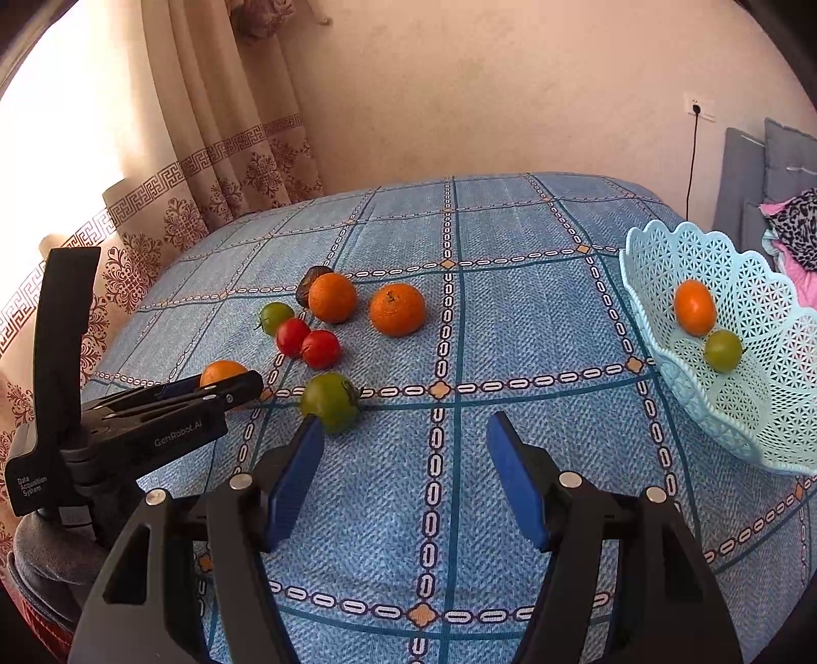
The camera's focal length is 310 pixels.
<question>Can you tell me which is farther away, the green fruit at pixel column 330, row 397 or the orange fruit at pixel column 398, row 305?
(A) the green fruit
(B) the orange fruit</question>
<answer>B</answer>
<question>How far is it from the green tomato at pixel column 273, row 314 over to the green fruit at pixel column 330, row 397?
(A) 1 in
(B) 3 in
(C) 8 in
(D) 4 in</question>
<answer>D</answer>
